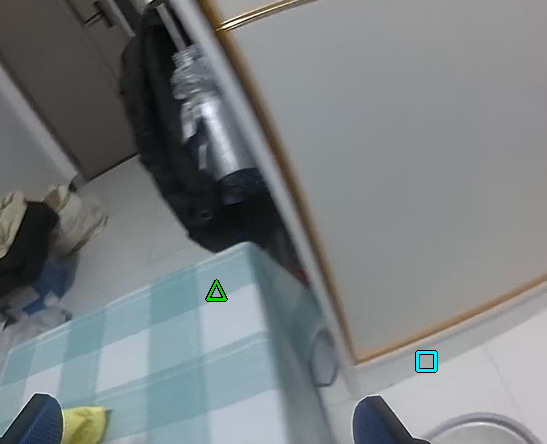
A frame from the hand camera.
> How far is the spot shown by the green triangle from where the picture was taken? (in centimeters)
44.2
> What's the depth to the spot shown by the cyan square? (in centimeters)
67.8
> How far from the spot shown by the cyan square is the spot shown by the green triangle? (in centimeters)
47.7
